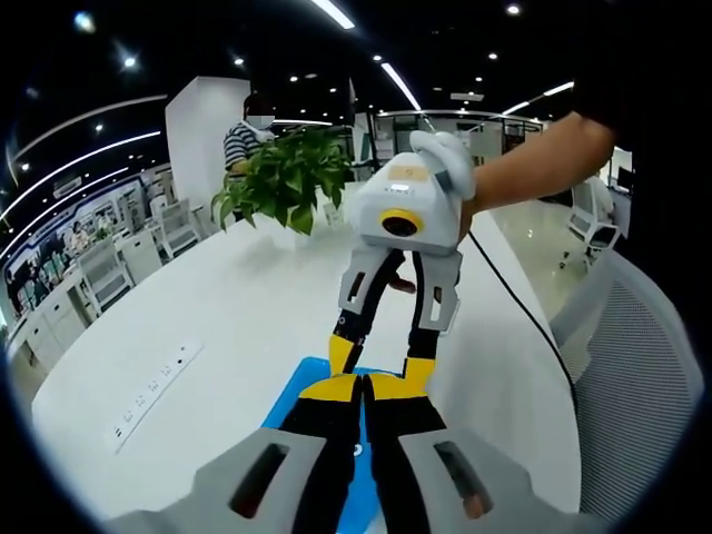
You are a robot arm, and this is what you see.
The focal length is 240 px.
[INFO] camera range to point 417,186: 0.128 m.
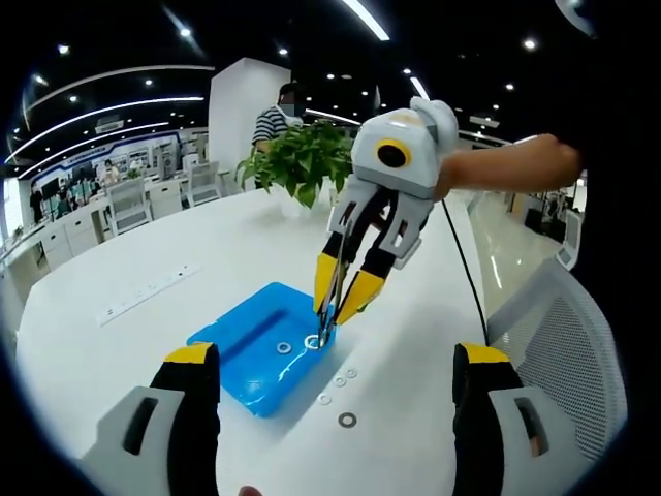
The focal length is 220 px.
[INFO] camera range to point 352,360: 0.258 m.
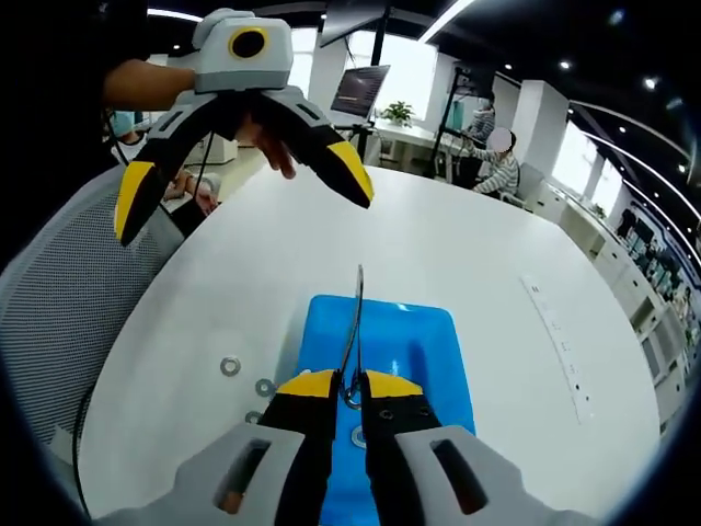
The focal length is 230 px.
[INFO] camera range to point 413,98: 3.083 m.
